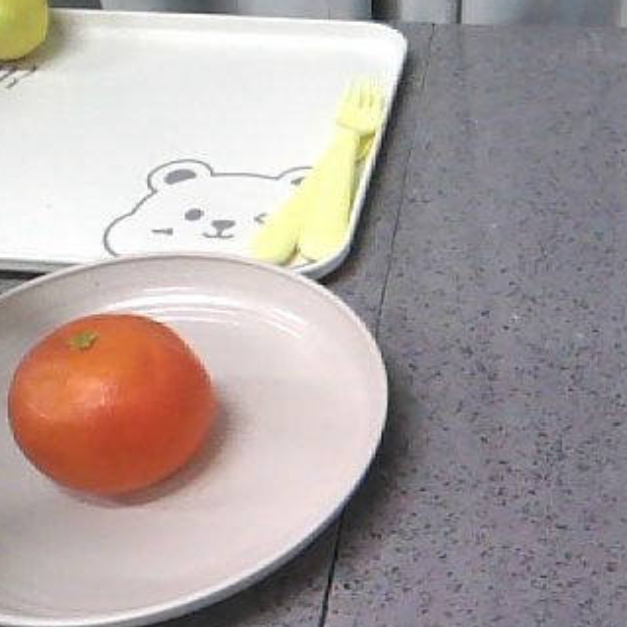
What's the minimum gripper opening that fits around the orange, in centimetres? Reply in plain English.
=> Width-wise, the orange comes in at 7.2 cm.
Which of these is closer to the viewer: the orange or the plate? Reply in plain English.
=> Of the orange and the plate, the one in front from the camera's view is the orange.
